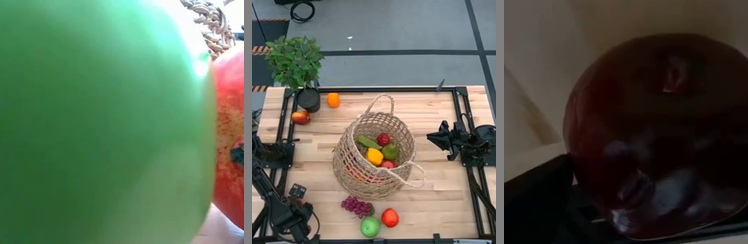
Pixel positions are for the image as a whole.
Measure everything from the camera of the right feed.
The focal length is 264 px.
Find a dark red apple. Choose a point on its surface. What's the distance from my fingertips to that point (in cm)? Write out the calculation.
Where the fingertips would meet: pixel (668, 168), depth ≈ 11.0 cm
Dark red apple: pixel (667, 121), depth ≈ 8.8 cm
Ahead = object depth - fingertip depth = 8.8 - 11.0 = -2.2 cm
Right of the fingertips ≈ -0.3 cm
Down from the fingertips ≈ -2.0 cm
Straight-line distance = √(ahead² + right² + down²) = √((-2.2)² + (-0.3)² + (-2.0)²) = 3.0 cm
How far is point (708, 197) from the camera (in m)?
0.092
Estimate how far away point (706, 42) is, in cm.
10.5
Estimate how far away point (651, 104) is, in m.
0.090
